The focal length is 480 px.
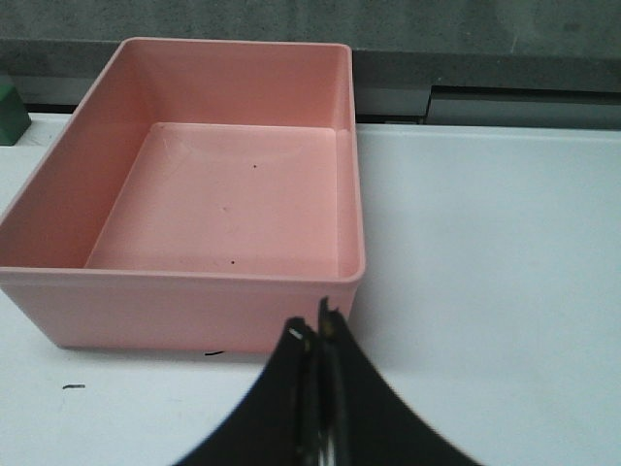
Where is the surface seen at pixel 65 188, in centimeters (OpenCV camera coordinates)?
(-19.3, -2.6, 38.5)

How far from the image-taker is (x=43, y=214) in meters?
0.35

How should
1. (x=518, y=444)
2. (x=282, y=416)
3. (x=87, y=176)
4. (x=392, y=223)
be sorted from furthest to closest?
(x=392, y=223), (x=87, y=176), (x=518, y=444), (x=282, y=416)

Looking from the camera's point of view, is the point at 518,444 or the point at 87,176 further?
the point at 87,176

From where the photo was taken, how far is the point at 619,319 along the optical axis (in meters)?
0.39

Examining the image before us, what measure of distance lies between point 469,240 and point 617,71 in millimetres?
270

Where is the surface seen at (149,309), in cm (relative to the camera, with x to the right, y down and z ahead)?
(-10.4, 5.8, 31.7)

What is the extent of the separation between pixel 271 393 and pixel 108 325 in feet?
0.96

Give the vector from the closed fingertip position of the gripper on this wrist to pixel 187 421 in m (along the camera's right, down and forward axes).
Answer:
(-0.085, 0.105, 0.212)

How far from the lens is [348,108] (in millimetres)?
435

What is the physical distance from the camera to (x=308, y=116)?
56.2cm

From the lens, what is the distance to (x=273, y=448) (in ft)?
0.21

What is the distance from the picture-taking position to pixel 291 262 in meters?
0.43

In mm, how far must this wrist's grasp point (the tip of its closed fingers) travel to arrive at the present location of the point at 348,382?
34

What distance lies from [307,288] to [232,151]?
28.4 cm

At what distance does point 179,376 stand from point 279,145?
28.8cm

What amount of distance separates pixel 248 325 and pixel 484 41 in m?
0.42

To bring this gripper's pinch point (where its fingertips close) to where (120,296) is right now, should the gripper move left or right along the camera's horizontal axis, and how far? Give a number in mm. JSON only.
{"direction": "left", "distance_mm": 122}

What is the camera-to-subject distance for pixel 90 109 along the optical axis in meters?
0.43

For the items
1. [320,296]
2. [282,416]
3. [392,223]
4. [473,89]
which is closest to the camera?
[282,416]

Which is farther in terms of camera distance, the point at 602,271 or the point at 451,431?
the point at 602,271

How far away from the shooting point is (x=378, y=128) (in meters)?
0.58

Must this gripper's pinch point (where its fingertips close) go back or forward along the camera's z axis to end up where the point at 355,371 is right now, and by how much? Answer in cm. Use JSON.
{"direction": "back", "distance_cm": 3.1}

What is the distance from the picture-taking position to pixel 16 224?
326 mm

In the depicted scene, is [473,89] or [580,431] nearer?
[580,431]

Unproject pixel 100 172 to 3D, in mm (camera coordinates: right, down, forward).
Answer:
(-191, -46, 443)

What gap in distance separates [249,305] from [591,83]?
47.0 cm
